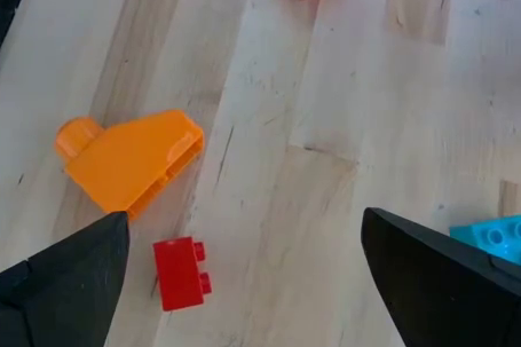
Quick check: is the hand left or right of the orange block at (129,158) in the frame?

right

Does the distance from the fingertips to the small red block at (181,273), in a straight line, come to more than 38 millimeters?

yep

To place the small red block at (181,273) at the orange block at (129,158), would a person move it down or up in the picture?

up

